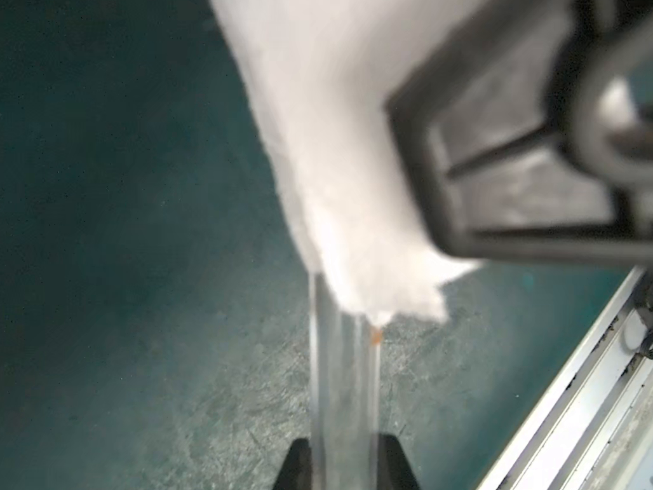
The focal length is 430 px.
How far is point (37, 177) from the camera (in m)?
0.177
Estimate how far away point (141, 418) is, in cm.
18.5
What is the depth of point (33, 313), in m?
0.173
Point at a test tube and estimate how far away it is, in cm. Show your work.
Pixel: (343, 407)
Edge pixels: (311, 437), (377, 437)
Size in the image = 377 - 311 = 66 px
True size ≈ 1.4 cm
Distance from the camera = focal length * true size / size in the image = 430 * 1.4 / 66 = 9.1 cm
